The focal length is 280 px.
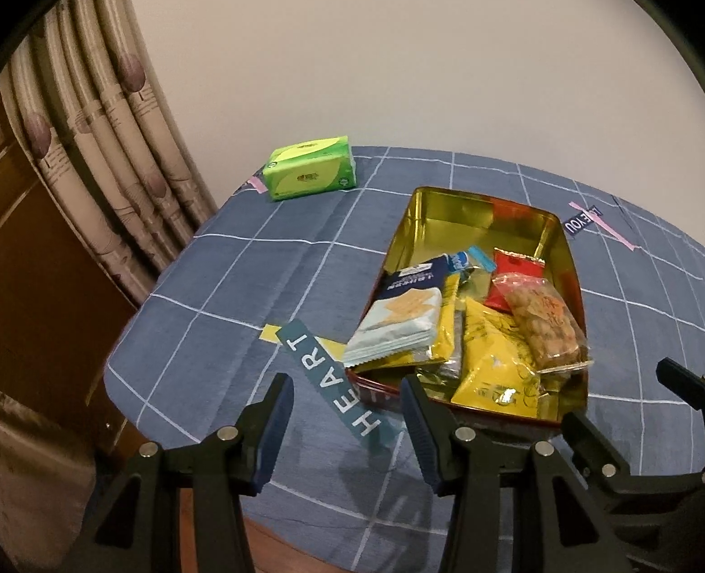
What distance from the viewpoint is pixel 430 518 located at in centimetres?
13.3

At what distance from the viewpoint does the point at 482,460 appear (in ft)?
0.193

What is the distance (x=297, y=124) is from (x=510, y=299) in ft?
1.801

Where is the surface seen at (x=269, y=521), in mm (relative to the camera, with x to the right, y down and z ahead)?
(-60, 171, 143)

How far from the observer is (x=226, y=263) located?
1.106 feet

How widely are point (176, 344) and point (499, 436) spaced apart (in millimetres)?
324

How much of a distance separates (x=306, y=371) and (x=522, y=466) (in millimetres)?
188

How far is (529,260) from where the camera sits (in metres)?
0.255

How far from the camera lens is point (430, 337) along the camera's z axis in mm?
150

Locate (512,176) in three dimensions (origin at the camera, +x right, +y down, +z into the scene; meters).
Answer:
(0.269, -0.190, 0.388)

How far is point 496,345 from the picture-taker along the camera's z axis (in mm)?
165

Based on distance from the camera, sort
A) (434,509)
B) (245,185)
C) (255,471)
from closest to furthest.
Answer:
(255,471)
(434,509)
(245,185)

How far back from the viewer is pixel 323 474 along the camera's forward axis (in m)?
0.166

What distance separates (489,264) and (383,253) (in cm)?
11.4

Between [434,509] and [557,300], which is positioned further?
[557,300]

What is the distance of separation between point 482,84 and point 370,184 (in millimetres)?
282

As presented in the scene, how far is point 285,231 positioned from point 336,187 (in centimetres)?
10.8

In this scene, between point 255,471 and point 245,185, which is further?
point 245,185

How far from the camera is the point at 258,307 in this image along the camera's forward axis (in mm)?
277

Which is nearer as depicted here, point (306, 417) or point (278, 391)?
point (278, 391)

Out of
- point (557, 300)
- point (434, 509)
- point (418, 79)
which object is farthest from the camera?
point (418, 79)

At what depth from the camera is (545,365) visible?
14.3 cm

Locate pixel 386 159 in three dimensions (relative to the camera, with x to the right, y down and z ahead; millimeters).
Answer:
(61, -227, 458)
